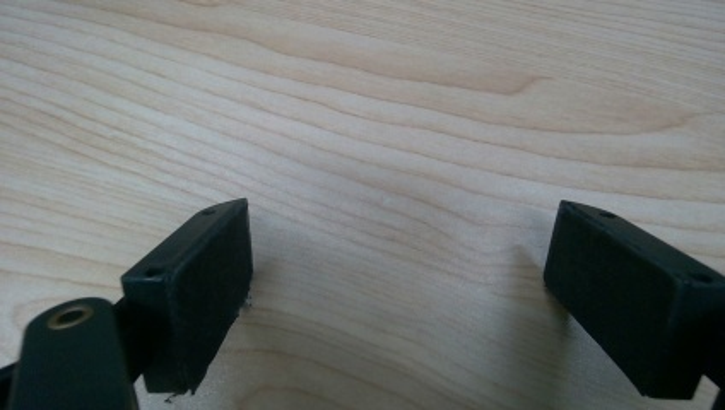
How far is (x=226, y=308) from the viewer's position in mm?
78

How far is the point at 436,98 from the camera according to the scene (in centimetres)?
13.2

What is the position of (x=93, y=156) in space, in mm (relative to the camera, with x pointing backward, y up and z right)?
(-123, 16, -90)

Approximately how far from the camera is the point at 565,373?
3.67 inches

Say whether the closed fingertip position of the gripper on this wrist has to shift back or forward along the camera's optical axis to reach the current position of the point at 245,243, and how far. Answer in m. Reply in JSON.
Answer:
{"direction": "back", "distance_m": 0.025}

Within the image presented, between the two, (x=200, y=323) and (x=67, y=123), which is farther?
(x=67, y=123)

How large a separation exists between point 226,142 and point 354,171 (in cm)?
4.5

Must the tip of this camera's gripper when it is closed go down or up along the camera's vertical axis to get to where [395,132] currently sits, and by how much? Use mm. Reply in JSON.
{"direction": "up", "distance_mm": 31}

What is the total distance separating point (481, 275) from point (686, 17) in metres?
0.145

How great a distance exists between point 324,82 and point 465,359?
0.103 m

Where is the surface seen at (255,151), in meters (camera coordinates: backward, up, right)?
(-0.123, 0.018, -0.035)

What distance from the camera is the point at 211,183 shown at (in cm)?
11.8

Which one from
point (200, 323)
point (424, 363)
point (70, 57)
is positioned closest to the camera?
point (200, 323)

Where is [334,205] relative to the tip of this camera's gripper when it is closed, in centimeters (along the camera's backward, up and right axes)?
(-0.2, 0.6, -1.7)

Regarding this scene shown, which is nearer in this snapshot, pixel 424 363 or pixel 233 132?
pixel 424 363

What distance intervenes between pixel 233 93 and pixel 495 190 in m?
0.097

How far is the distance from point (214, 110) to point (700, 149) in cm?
16.5

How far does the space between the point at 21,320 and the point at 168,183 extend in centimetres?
5.2

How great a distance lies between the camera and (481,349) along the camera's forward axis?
0.096m

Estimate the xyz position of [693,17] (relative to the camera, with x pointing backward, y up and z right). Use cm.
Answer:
(-15.1, 7.6, 13.5)

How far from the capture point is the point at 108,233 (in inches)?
4.37

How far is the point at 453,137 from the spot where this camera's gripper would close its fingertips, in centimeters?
3.8

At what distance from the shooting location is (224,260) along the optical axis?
3.04 inches

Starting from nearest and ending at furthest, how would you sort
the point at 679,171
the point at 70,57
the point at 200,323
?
the point at 200,323, the point at 679,171, the point at 70,57

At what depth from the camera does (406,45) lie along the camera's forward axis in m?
0.145

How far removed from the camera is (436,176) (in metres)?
0.118

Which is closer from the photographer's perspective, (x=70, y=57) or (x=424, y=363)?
(x=424, y=363)
